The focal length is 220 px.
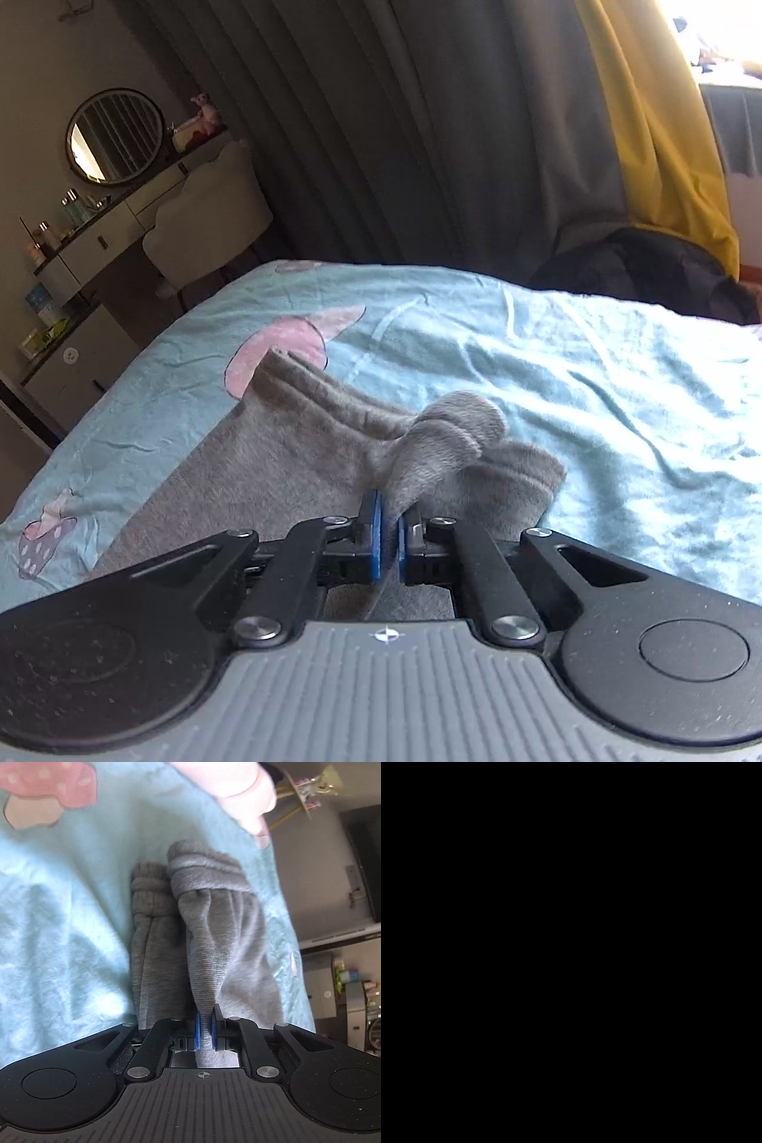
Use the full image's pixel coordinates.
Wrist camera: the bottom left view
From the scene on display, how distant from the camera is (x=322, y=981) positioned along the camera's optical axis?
52.49 inches

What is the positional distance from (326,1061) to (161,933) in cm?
15.3

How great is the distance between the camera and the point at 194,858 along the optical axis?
169 millimetres

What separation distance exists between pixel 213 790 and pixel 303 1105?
1.523ft

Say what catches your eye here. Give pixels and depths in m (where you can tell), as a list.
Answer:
- light blue sheet [50,926]: 0.127 m
- ribbed cuff [203,865]
- gray pants [222,943]: 0.153 m

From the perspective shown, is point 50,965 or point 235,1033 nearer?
point 235,1033

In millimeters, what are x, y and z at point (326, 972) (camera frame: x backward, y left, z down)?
(-1301, -936, 139)

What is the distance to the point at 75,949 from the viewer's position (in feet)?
0.460

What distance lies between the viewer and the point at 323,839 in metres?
1.409

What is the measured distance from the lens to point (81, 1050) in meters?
0.067

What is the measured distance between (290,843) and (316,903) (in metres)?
0.561

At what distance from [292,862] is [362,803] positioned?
2.956 ft

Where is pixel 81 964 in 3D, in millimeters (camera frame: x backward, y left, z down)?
(-142, 77, 8)

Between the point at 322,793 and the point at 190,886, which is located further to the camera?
the point at 322,793

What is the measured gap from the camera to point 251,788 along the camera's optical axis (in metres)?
0.340

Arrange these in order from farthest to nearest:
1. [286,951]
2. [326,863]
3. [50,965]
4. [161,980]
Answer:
1. [326,863]
2. [286,951]
3. [161,980]
4. [50,965]

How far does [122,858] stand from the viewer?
18.6 centimetres

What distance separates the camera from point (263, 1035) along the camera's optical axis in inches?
3.49
